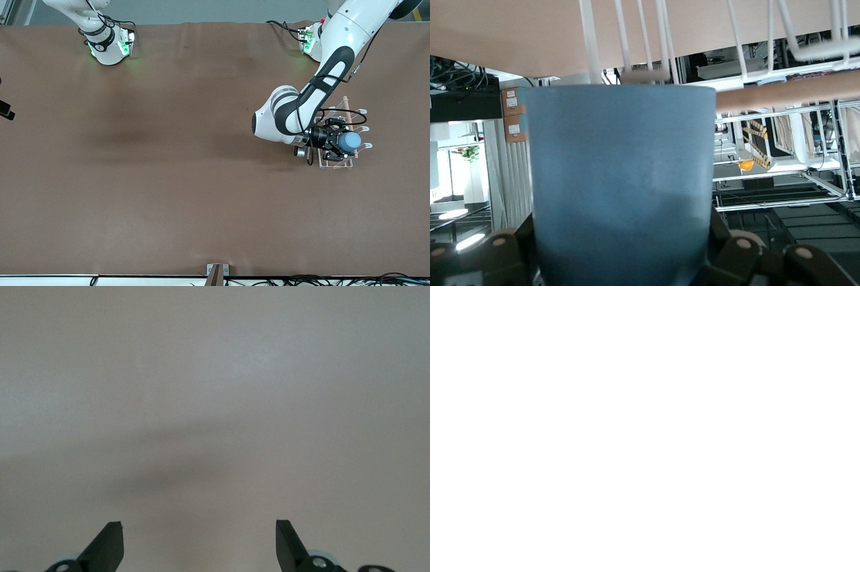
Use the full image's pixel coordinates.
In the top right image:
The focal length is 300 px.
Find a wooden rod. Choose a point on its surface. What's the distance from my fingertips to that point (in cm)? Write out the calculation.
Where the fingertips would meet: pixel (627, 218), depth ≈ 16.4 cm
Wooden rod: pixel (806, 88), depth ≈ 15.6 cm
Ahead = object depth - fingertip depth = 15.6 - 16.4 = -0.8 cm
Right of the fingertips ≈ 9.4 cm
Down from the fingertips ≈ -7.1 cm
Distance = √(ahead² + right² + down²) = √((-0.8)² + 9.4² + (-7.1)²) = 11.8 cm
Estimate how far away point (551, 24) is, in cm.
47.5
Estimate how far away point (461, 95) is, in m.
0.72
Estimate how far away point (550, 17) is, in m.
0.45
